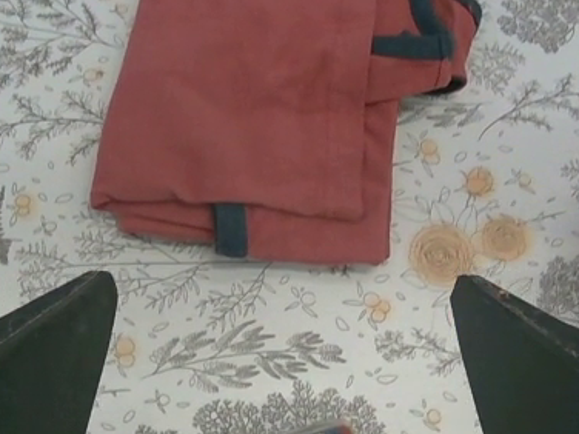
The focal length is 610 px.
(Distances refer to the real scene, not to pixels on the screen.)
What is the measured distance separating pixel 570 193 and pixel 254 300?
210 millimetres

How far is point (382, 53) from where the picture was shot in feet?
1.19

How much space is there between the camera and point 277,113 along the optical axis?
36.2cm

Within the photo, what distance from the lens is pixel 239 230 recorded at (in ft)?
1.09

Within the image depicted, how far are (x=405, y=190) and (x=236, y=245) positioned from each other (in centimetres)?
11.5

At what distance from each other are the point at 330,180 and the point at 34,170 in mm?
181

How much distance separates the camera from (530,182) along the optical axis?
381mm

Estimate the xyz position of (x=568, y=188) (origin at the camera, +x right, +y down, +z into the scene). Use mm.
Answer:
(177, -18, 381)

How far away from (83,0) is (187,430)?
290 mm

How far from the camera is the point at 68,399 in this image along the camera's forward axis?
0.394ft

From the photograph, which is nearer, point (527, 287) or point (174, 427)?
point (174, 427)

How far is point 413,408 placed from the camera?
1.090 ft

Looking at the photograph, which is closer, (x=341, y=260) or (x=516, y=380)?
(x=516, y=380)

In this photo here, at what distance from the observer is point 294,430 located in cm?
32.1

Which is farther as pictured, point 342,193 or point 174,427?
point 342,193

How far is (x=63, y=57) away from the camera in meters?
0.40

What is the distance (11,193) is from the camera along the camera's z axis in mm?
362

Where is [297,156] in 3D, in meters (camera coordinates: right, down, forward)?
(0.005, -0.035, 0.352)

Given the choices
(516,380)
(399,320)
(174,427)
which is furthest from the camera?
(399,320)

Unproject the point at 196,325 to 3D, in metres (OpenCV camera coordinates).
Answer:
(-0.052, 0.061, 0.342)

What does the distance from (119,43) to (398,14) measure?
185mm

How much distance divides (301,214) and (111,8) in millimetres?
202

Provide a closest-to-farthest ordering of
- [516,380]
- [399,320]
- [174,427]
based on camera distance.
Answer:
[516,380]
[174,427]
[399,320]
